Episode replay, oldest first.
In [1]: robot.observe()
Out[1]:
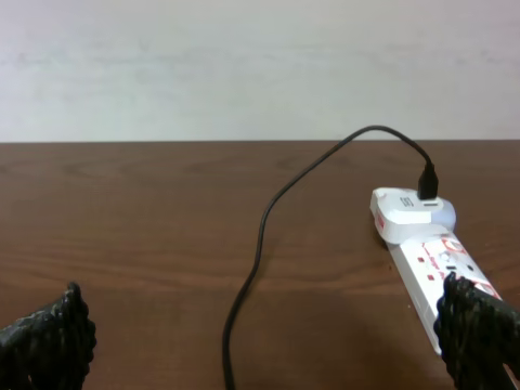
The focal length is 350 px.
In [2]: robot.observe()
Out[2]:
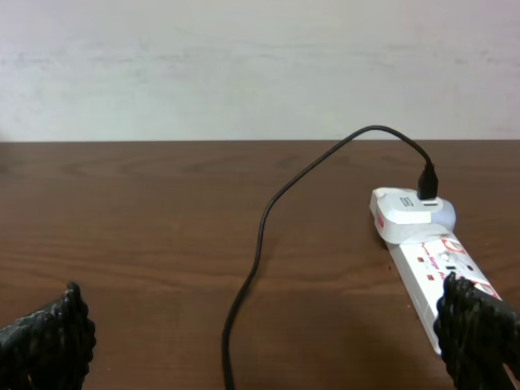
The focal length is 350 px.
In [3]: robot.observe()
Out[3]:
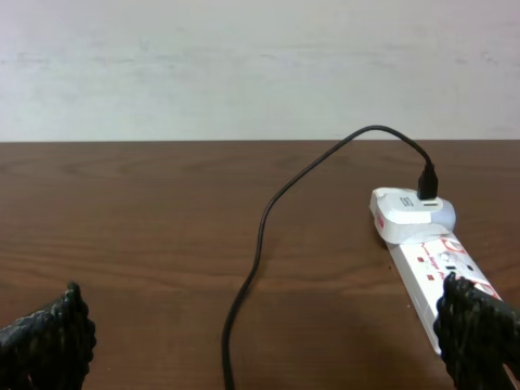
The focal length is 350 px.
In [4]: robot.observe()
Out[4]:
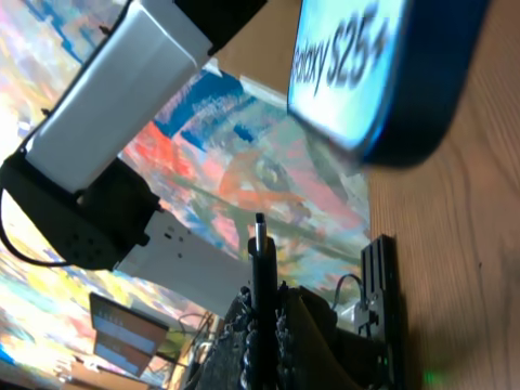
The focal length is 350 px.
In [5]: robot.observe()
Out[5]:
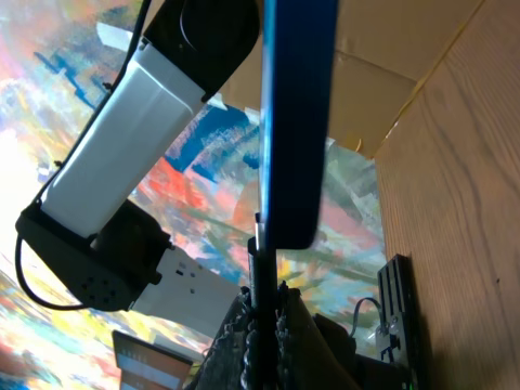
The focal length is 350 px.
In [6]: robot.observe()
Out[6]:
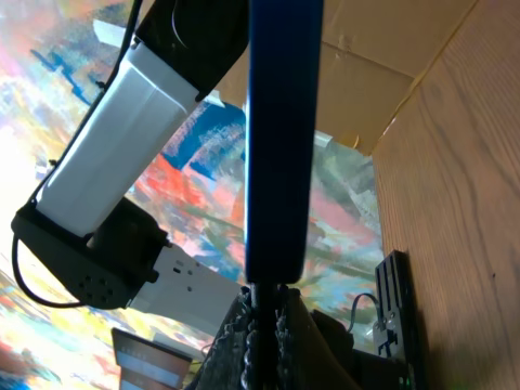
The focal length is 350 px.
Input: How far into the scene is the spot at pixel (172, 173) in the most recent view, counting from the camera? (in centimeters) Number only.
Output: 107.2
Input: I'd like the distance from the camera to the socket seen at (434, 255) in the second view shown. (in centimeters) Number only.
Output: 30.7
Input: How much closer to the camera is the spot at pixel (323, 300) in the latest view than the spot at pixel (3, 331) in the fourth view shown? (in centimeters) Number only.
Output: 137.8
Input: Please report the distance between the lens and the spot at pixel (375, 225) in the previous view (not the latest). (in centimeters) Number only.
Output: 106.2
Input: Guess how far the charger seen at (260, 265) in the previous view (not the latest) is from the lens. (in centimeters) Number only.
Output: 8.3
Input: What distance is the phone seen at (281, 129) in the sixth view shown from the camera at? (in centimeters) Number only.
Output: 6.4
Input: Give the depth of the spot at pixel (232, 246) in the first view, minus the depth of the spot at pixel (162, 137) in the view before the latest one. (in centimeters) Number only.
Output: 12.7
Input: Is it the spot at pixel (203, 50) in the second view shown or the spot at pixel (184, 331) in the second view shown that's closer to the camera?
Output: spot at pixel (184, 331) in the second view shown
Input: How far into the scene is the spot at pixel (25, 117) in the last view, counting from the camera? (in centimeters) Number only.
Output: 100.3
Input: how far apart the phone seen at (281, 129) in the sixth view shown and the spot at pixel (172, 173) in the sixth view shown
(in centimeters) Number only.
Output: 104.5
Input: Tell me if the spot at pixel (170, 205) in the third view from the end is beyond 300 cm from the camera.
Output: No
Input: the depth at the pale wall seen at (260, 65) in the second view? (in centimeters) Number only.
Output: 55.0
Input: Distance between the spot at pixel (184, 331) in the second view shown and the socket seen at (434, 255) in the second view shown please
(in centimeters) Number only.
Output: 22.2
